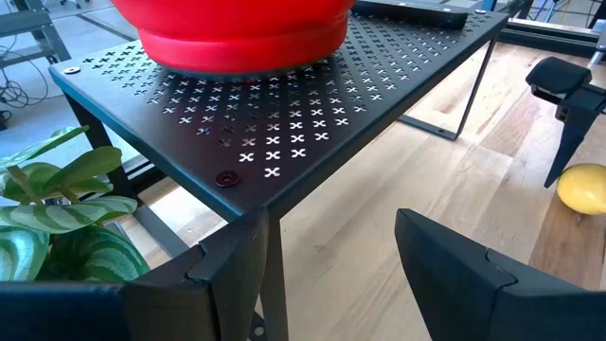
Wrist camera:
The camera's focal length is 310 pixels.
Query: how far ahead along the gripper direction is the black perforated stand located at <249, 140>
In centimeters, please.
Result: Looks like 4.9 centimeters.
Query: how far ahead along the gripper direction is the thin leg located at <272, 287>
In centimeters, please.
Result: Looks like 2.7 centimeters.
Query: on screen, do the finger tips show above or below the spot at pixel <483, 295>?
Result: In the 2D image, the finger tips are above the spot at pixel <483, 295>.
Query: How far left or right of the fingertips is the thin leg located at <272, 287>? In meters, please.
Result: Maybe 0.026 meters left.
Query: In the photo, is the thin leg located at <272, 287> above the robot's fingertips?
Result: No.
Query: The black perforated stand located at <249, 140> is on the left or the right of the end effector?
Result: Left, as far as I can tell.
